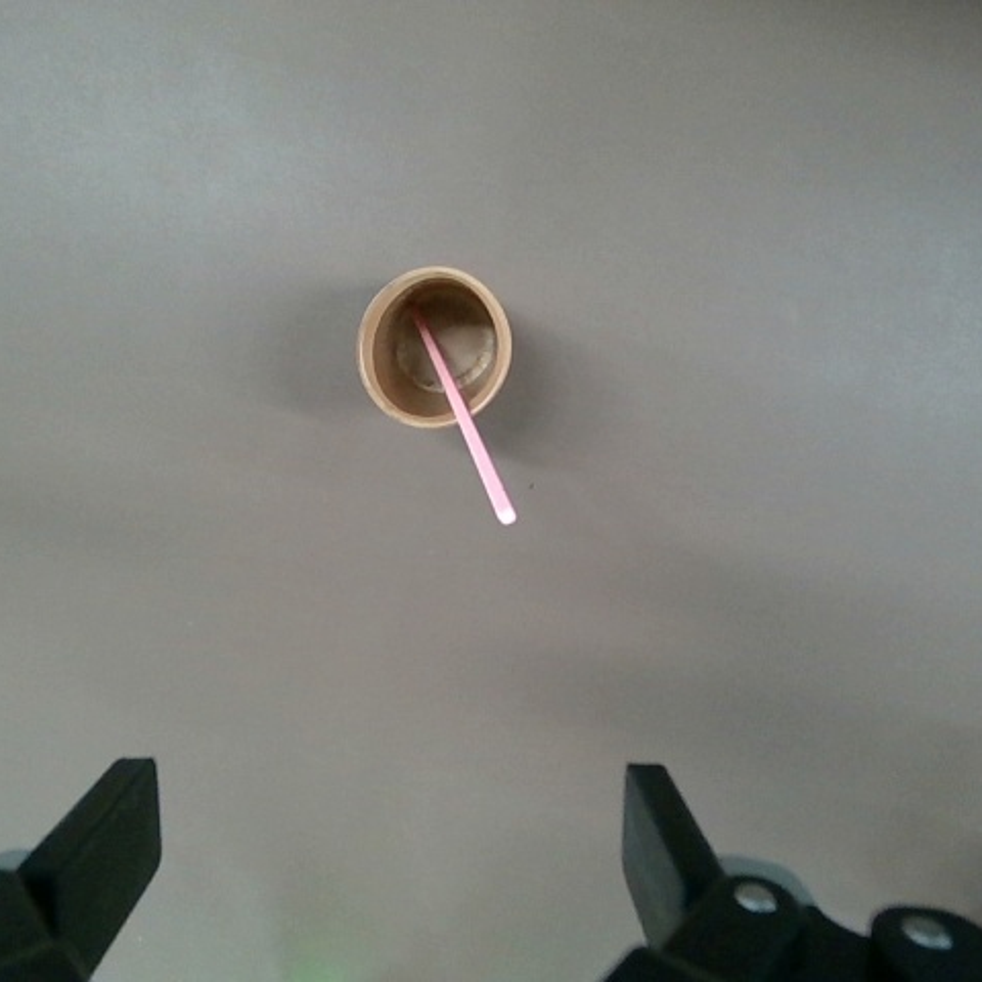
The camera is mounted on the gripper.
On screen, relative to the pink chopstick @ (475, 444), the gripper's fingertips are lower.
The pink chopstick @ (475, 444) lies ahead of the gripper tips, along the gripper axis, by 24 centimetres.
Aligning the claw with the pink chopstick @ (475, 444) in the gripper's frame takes 3 centimetres right and 6 centimetres up.
